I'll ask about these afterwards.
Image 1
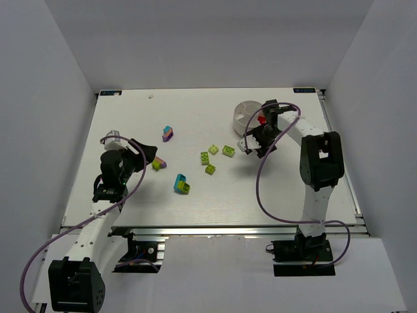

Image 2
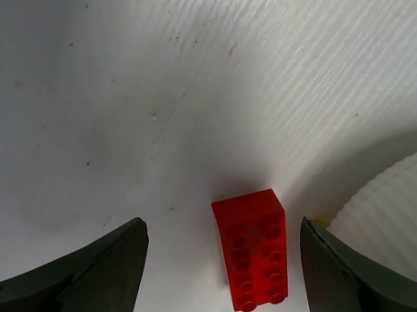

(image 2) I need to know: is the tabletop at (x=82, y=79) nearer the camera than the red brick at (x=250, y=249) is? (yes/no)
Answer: yes
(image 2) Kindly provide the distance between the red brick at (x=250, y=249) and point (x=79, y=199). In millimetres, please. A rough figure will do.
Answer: approximately 81 mm
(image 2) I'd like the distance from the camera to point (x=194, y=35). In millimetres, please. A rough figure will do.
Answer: approximately 136 mm
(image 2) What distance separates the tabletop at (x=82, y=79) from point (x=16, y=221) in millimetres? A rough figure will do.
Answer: approximately 72 mm
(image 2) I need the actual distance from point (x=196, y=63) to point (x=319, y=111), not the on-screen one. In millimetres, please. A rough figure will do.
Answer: approximately 60 mm
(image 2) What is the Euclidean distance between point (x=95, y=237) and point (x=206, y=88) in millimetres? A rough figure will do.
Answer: approximately 89 mm
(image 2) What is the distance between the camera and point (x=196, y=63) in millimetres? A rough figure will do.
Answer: approximately 141 mm
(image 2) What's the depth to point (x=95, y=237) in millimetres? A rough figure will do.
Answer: approximately 173 mm
